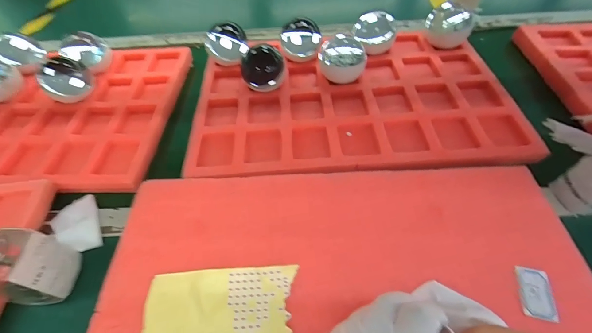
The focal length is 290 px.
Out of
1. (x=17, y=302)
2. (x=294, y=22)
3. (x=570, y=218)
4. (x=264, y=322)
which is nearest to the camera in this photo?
(x=264, y=322)

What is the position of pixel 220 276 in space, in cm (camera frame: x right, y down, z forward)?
(-7.6, 11.2, 29.1)

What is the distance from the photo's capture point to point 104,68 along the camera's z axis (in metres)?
0.534

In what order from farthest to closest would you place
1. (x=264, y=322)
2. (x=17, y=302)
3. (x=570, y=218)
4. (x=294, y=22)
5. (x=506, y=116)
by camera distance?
1. (x=294, y=22)
2. (x=506, y=116)
3. (x=570, y=218)
4. (x=17, y=302)
5. (x=264, y=322)

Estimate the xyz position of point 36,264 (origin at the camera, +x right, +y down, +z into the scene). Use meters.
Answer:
(-0.257, 0.097, 0.284)

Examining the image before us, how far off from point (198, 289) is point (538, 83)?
0.637 metres

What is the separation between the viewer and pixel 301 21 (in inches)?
20.60

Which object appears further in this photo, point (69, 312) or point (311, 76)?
point (311, 76)

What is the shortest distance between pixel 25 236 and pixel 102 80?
348 mm

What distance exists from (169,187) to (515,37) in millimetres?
692

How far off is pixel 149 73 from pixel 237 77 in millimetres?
171

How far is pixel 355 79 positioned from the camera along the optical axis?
49.6 centimetres

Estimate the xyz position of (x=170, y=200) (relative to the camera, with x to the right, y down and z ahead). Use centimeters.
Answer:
(-15.6, 4.2, 35.6)

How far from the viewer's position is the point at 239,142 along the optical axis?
0.423 meters

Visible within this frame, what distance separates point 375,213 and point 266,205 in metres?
0.135

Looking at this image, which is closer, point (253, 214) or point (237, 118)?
point (253, 214)

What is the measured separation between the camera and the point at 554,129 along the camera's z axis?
346mm

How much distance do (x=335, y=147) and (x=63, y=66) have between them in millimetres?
483

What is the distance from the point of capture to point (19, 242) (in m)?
0.276

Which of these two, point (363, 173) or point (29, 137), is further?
point (29, 137)

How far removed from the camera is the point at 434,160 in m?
0.372

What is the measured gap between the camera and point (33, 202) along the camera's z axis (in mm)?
363

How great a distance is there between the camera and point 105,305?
289 millimetres
